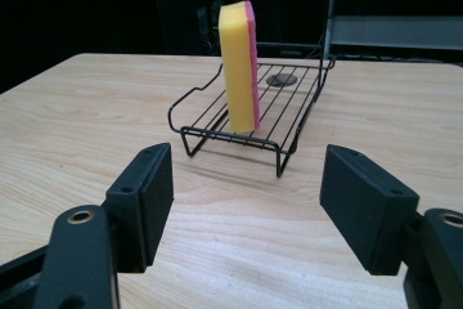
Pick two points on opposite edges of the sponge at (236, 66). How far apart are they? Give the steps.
Real size ~ 2.8 cm
Opposite edges: (224, 68), (256, 65)
Size in the image = sqrt((256 - 224)**2 + (68 - 65)**2) = 32 px
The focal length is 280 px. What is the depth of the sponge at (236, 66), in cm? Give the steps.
Distance = focal length * real size / size in the image = 280 * 2.8 / 32 = 24.5 cm
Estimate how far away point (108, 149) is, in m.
0.364
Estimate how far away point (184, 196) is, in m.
0.283
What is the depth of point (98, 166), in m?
0.340
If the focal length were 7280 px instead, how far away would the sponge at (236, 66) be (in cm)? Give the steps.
Distance = focal length * real size / size in the image = 7280 * 2.8 / 32 = 637.0 cm
